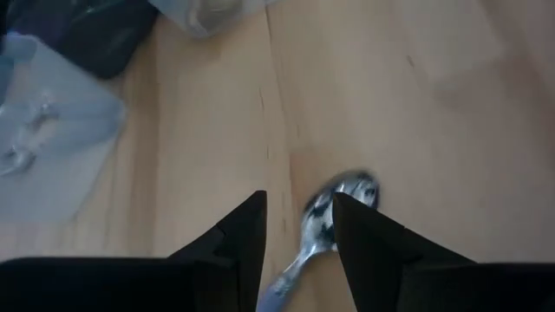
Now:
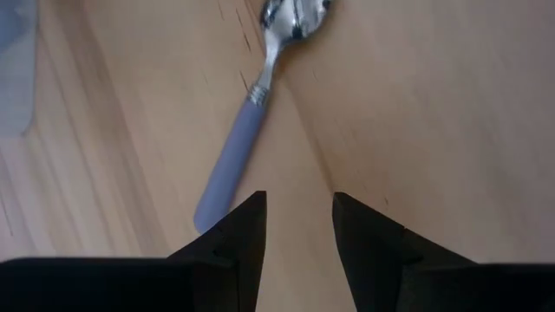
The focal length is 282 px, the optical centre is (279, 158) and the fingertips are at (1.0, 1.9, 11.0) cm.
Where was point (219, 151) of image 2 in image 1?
out of view
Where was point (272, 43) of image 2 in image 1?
[308, 247]
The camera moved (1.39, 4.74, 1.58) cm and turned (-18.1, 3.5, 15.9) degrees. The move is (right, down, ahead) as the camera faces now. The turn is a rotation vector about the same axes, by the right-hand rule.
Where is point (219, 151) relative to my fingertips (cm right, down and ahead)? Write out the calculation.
Same point in image 1: out of view, so can't triangulate
Depth ≈ 16.1 cm
Right of the camera = (x − centre x) × depth / focal length = (219 − 279) × 16.1 / 282 = -3.4 cm
Down from the camera = (y − centre y) × depth / focal length = (151 − 158) × 16.1 / 282 = -0.4 cm
Offset = (right, down, depth) − fingertips = (-3.4, -0.4, 16.1) − (1.0, 1.9, 11.0) = (-4.4, -2.3, 5.1) cm
If I closed now, would that point be between the fingertips? no
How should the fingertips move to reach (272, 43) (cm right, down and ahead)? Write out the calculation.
Same point in image 1: (308, 247)
Lens distortion: small
With the camera's turn undone = (308, 247) rotated by (18.1, -3.5, -15.9) degrees = (300, 148)
Parallax in y = 148 − 43 = 105 px
Pixels from centre = 148 − 158 = -10 px
Depth = (focal length × move down − pixels from centre × move ahead) / parallax = (282 × 4.74 − (-10) × 1.58) / 105 = (1336.68 − (-15.8)) / 105 = 1352.48 / 105 = 12.9 cm
Right of the camera = (x − centre x) × depth / focal length = (272 − 279) × 12.9 / 282 = -0.3 cm
Down from the camera = (y − centre y) × depth / focal length = (43 − 158) × 12.9 / 282 = -5.3 cm
Offset = (right, down, depth) − fingertips = (-0.3, -5.3, 12.9) − (1.0, 1.9, 11.0) = (-1.3, -7.2, 1.9) cm
If I closed now, would that point be between the fingertips? no
